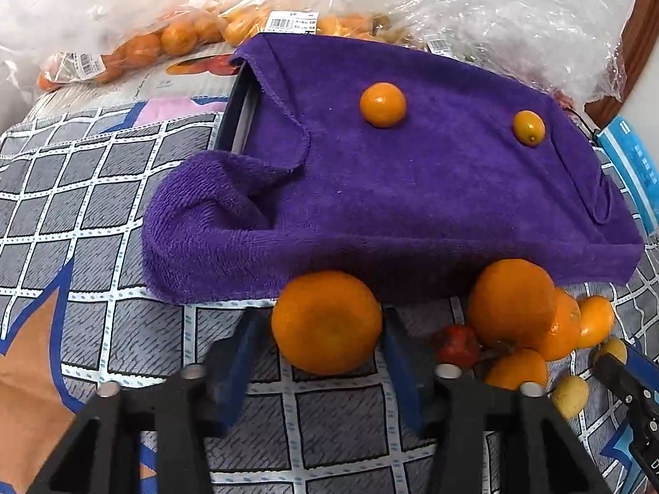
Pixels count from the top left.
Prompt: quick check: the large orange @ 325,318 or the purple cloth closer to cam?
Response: The large orange

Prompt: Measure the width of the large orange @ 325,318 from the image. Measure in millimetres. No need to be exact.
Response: ~39 mm

